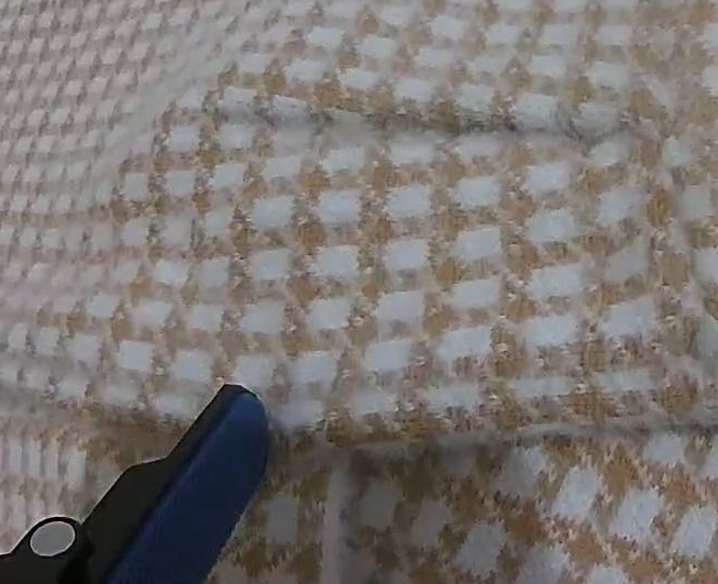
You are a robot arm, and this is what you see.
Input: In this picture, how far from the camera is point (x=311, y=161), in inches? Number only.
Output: 6
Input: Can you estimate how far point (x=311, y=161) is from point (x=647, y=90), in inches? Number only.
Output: 3
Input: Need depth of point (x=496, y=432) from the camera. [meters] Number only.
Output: 0.11
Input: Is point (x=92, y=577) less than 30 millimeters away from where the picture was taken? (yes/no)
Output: No
